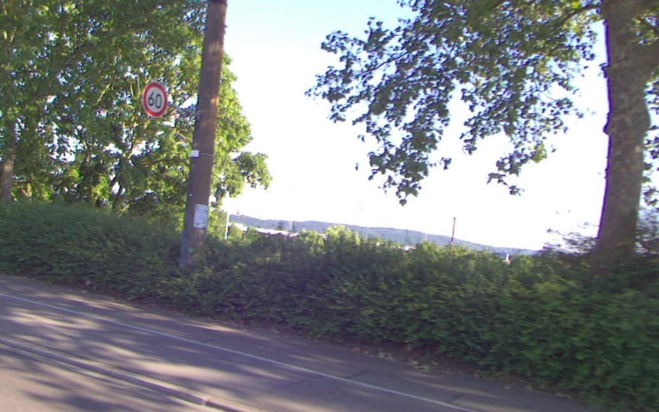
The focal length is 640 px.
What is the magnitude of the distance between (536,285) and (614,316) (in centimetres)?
102

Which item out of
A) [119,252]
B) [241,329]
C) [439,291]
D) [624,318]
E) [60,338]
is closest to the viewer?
[60,338]

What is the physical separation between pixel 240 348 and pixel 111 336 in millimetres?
1780

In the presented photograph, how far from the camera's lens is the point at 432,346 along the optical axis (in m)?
9.65

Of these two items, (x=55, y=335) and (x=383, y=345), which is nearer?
(x=55, y=335)

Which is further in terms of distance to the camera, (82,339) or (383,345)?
(383,345)

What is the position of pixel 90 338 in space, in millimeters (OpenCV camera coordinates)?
(-3129, 1661, 8007)

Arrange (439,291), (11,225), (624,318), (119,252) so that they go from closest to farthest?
1. (624,318)
2. (439,291)
3. (119,252)
4. (11,225)

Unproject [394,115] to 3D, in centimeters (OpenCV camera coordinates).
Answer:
(115, -155, 1178)

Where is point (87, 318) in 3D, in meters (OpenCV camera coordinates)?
(-3.70, 1.65, 9.36)

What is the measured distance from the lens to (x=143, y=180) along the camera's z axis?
20228mm

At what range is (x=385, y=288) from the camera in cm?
983

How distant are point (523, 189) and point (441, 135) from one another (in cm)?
241

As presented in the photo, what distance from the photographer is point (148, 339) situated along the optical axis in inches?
332

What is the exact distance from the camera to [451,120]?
37.6ft

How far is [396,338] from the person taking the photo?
9670 millimetres

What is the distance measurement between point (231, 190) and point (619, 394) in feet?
60.8

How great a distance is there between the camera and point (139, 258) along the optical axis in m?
12.0

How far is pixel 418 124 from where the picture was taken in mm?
11397

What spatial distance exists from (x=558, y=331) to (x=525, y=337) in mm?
418

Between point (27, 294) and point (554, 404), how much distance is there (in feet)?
29.0

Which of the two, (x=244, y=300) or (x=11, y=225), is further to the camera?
(x=11, y=225)

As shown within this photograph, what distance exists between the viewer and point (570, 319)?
8.58m
